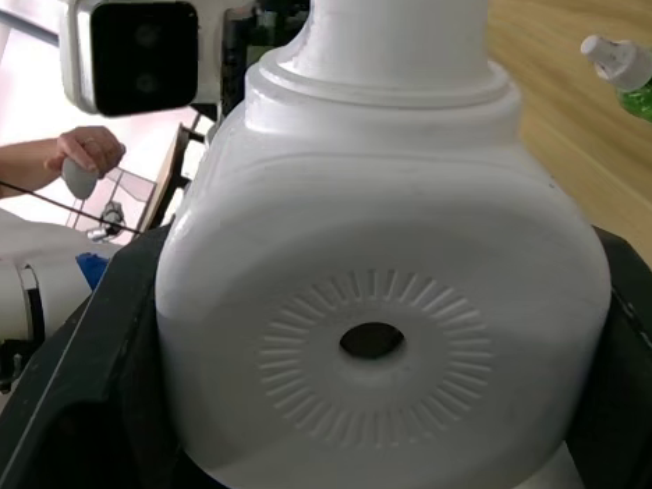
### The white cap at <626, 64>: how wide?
Close to 0.025 m.

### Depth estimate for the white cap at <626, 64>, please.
I'd say 0.330 m.

